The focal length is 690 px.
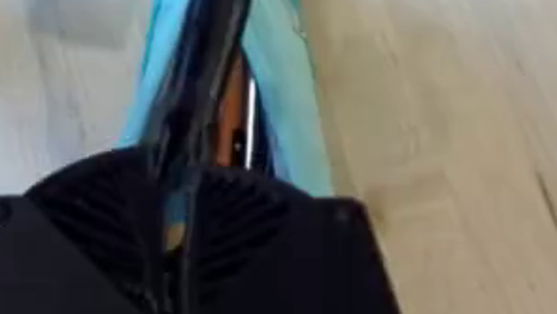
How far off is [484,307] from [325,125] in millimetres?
119

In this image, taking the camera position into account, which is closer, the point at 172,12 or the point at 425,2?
the point at 172,12

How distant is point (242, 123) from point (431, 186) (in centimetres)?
11.0

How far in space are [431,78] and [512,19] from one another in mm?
56

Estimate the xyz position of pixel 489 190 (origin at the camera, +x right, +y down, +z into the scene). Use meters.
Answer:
(0.107, 0.016, 0.382)

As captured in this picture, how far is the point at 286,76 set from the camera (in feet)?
1.118

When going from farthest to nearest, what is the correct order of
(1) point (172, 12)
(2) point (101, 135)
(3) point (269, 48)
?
(2) point (101, 135) → (1) point (172, 12) → (3) point (269, 48)

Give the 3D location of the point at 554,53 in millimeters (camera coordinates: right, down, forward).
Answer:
(145, -56, 396)

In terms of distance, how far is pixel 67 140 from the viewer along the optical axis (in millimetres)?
385

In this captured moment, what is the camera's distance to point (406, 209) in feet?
1.246

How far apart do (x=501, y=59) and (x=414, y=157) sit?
72mm

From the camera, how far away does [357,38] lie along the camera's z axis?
1.303 ft

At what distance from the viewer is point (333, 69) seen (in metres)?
0.394

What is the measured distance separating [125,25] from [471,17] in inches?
7.68

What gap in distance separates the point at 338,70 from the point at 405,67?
3.5cm

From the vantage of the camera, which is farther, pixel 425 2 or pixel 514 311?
pixel 425 2

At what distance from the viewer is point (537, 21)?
40.0 cm

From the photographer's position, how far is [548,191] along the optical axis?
0.382m

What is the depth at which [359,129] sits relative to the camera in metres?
0.388

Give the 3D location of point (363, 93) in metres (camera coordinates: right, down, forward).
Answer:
(0.046, -0.035, 0.391)

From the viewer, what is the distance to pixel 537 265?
375 mm

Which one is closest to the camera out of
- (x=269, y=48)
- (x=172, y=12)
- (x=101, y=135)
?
(x=269, y=48)

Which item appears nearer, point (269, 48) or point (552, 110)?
point (269, 48)
